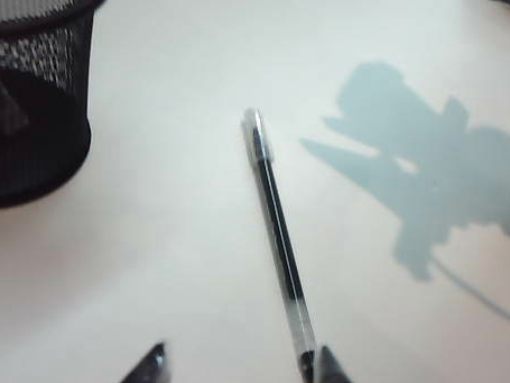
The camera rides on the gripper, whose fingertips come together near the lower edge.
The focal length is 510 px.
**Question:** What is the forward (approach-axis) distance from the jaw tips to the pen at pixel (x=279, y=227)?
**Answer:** ~13.7 cm

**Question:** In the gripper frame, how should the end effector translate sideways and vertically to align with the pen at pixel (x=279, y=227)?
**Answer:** right 0.2 cm; down 6.9 cm

